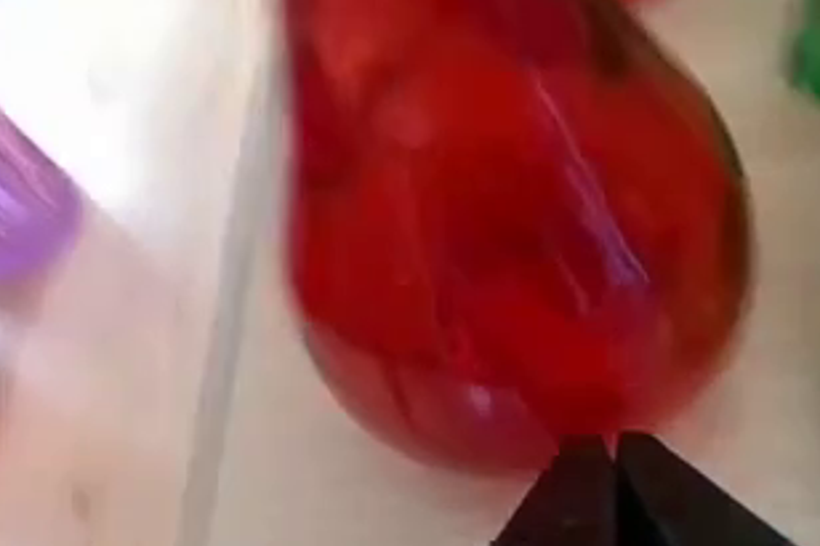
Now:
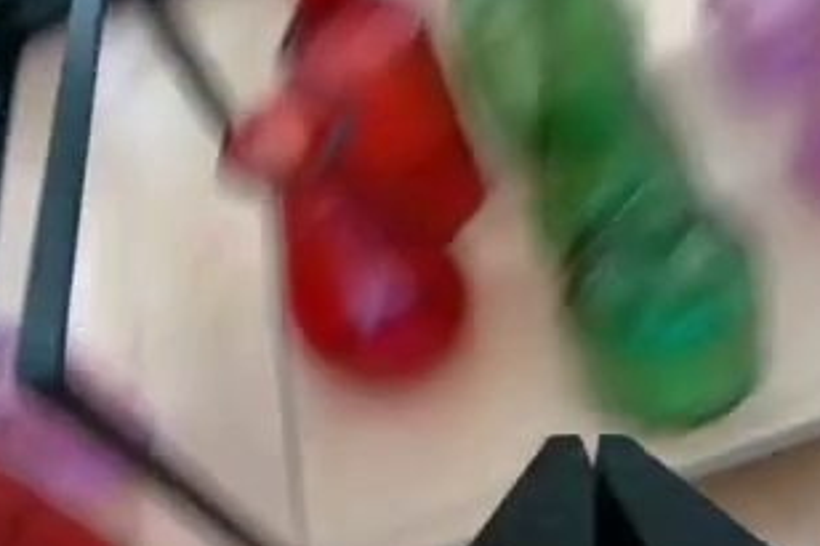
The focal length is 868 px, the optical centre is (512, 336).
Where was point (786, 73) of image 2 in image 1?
out of view
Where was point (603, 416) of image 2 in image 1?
out of view
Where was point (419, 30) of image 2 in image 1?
out of view
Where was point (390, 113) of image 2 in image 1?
out of view
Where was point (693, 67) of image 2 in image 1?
out of view
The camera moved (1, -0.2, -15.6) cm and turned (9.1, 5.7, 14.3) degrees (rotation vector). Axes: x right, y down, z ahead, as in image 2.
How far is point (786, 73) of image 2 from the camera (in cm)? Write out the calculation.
Same point in image 1: out of view, so can't triangulate
Estimated depth ≈ 36.1 cm
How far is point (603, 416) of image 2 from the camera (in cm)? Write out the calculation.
Same point in image 1: out of view, so can't triangulate
Estimated depth ≈ 29.2 cm
